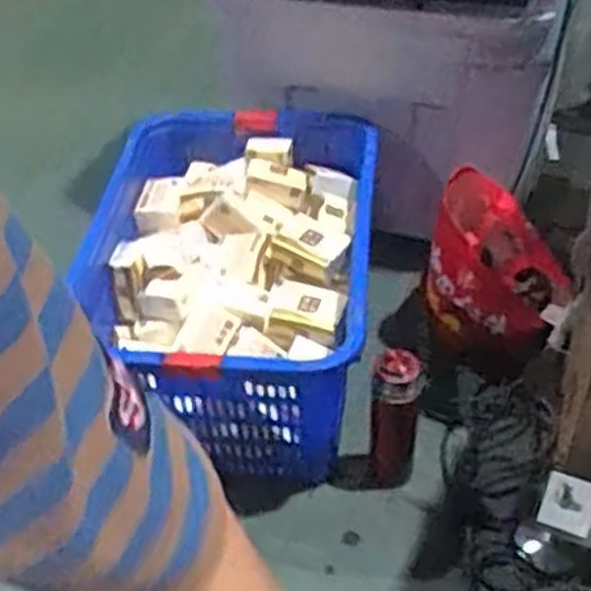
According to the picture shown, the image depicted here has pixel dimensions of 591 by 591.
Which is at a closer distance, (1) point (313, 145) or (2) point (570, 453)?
(2) point (570, 453)

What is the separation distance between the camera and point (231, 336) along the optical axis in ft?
4.60

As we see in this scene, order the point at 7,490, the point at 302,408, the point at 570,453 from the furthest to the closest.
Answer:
the point at 570,453 → the point at 302,408 → the point at 7,490

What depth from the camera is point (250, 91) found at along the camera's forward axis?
185.6 cm

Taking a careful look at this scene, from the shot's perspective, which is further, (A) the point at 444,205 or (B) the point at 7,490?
(A) the point at 444,205

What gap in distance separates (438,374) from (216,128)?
0.65 meters

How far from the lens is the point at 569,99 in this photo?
2137 mm

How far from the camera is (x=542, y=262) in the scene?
4.943 feet

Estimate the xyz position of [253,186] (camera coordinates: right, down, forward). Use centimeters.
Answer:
(-8.2, -21.0, 162.1)

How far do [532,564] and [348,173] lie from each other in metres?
0.79

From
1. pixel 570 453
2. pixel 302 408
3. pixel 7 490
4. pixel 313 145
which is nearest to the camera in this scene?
pixel 7 490

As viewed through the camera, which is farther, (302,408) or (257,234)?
(257,234)

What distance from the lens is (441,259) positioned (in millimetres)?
1577

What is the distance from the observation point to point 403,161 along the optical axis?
64.90 inches

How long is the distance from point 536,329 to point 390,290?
1.186ft

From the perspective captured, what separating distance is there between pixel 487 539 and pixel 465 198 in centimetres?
60.0

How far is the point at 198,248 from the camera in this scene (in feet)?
5.09

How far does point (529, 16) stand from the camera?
1.41 meters

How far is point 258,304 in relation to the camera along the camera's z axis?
1.45m

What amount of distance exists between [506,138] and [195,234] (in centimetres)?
59.5

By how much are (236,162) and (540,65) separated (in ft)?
1.87

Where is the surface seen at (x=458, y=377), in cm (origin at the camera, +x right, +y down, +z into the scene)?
(30.1, 15.2, 160.1)

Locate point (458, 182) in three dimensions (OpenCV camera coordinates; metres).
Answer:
(0.296, -0.207, 1.578)
